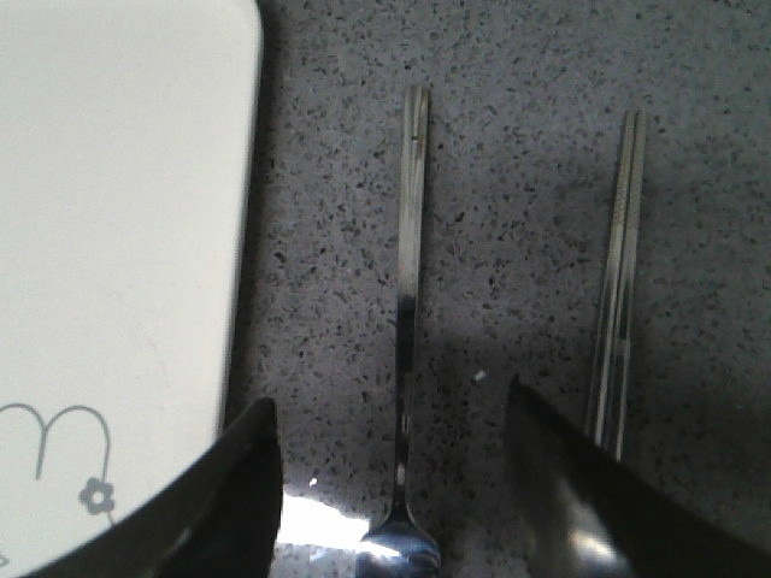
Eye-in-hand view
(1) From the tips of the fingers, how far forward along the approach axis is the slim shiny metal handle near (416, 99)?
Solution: 116 mm.
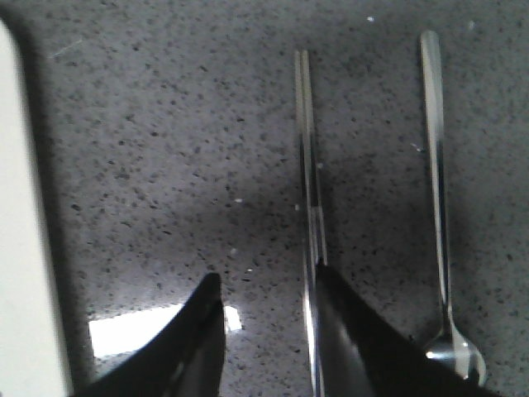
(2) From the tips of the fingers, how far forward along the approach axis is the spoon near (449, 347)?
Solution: 54 mm.
